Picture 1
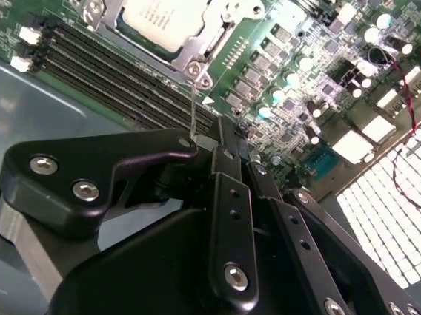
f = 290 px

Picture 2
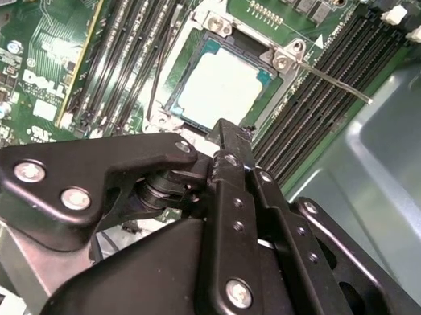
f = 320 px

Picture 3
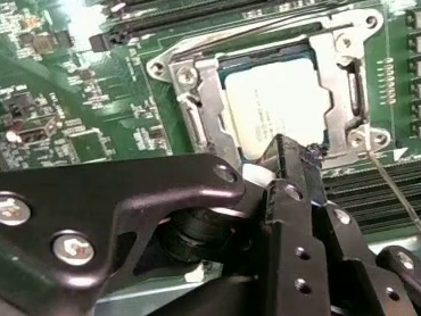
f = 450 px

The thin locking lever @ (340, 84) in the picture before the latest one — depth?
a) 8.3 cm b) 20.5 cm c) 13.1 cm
b)
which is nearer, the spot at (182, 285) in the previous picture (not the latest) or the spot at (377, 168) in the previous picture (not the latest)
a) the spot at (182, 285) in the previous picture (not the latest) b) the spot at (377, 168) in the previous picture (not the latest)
a)
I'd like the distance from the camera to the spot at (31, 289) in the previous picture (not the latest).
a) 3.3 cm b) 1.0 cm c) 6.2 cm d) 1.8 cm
c)
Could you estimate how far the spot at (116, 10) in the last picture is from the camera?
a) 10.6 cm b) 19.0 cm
b)
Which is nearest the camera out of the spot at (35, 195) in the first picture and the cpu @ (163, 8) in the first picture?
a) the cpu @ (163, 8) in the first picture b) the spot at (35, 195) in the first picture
b)
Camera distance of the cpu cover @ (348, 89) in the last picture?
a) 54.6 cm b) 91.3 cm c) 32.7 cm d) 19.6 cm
d)
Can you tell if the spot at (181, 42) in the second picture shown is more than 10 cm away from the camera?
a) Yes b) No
a)
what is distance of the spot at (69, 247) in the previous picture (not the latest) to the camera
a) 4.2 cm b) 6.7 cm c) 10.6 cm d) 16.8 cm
b)
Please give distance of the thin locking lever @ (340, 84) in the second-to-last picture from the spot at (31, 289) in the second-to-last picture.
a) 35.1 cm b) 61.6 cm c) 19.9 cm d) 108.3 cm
c)
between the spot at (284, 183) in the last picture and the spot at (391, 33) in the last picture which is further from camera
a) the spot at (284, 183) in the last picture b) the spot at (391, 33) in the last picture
b)
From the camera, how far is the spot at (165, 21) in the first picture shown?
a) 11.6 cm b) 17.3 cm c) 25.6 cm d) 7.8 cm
b)
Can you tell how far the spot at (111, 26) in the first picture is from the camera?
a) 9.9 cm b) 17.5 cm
b)
